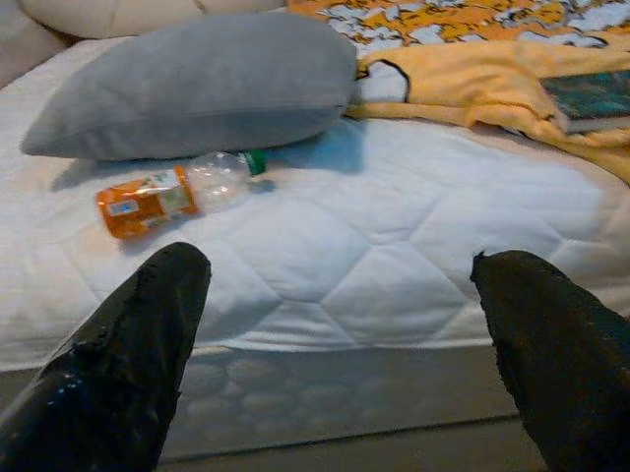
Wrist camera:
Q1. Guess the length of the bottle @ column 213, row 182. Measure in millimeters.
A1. It's 167 mm long.

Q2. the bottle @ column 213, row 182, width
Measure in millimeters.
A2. 51 mm or so.

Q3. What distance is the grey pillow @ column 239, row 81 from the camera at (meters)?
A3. Estimated at 0.417 m.

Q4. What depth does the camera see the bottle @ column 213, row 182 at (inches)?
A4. The depth is 17.5 in.

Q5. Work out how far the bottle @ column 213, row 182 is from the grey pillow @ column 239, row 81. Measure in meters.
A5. Best guess: 0.113 m.

